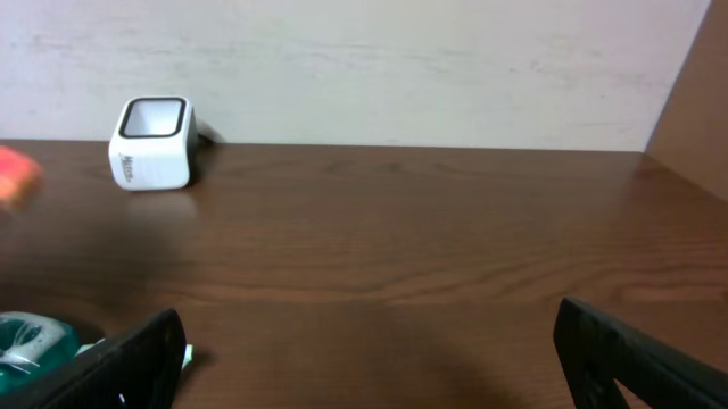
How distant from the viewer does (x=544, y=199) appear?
48.8 cm

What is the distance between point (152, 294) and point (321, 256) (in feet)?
0.501

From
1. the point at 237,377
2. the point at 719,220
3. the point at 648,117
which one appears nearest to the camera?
the point at 237,377

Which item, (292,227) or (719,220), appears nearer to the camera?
(292,227)

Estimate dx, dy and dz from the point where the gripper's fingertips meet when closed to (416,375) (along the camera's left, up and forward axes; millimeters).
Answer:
(-40, -89, 168)

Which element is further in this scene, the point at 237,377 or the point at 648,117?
the point at 648,117

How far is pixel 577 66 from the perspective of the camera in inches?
22.19

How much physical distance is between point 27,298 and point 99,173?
23.7 centimetres

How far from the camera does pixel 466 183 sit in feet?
1.695

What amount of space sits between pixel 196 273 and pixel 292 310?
10.5 centimetres

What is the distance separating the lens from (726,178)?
1.678 ft

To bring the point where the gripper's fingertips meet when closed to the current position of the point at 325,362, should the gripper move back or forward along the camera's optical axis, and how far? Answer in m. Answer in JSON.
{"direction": "forward", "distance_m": 0.174}

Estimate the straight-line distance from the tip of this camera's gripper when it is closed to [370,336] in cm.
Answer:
20.8

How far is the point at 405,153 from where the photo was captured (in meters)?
0.596

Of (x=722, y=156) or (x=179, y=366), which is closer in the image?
(x=179, y=366)

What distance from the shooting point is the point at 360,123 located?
1.951ft

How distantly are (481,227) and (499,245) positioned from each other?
0.116 ft

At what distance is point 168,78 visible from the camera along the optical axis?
0.547m

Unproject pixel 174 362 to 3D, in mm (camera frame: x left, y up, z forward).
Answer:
(46, -39, 90)

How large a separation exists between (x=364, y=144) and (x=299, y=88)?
5.41 inches

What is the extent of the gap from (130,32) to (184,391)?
1.635 feet

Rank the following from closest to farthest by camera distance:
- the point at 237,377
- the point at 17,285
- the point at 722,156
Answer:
1. the point at 237,377
2. the point at 17,285
3. the point at 722,156

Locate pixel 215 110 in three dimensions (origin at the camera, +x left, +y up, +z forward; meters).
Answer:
(0.227, 0.144, 0.574)

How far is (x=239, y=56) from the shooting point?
53.5 cm

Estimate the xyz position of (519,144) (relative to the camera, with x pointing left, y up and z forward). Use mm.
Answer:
(-270, 99, 626)

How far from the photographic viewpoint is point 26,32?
20.01 inches

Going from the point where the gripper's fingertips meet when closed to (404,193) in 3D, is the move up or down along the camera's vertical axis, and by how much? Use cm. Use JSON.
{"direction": "up", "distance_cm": 4.7}
